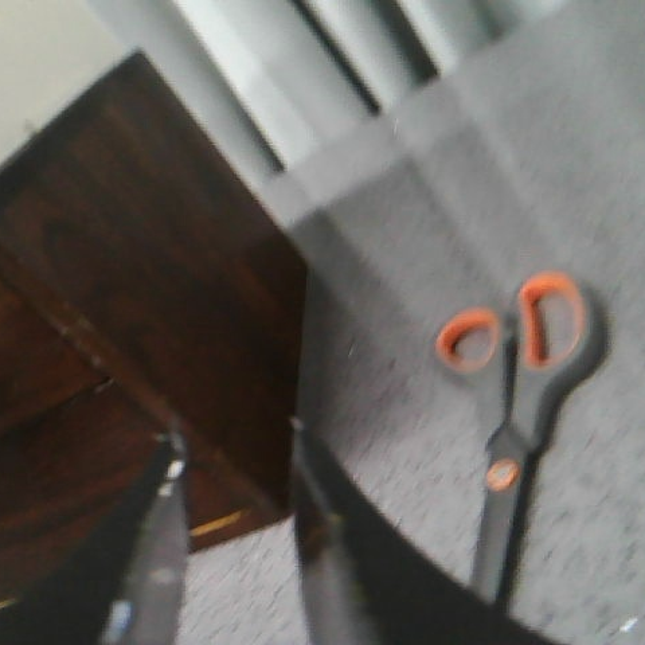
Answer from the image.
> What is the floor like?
It is a grey, speckled, carpet-like surface.
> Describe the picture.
A blurry, tilted view shows grey and orange scissors lying on a grey floor beside a dark wooden piece of furniture, with pale vertical slats behind and dark gripper fingers in front.
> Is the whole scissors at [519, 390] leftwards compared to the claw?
no
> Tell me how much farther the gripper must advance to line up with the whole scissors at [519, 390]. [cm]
14.4 centimeters
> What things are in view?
Scissors, dark wooden furniture, pale vertical slats, gripper fingers
